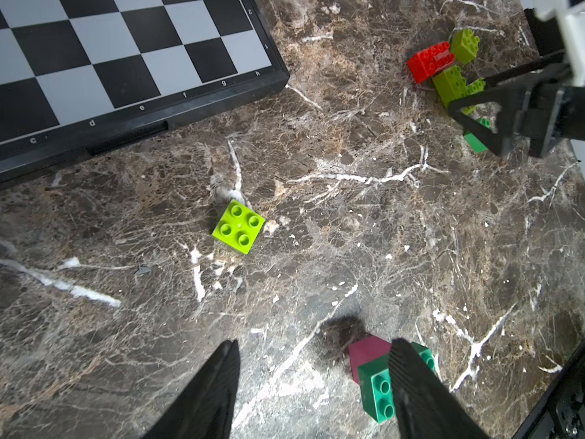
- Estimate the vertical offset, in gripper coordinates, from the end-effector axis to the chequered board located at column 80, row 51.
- Up 9.1 cm
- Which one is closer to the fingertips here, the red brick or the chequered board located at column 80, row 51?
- The chequered board
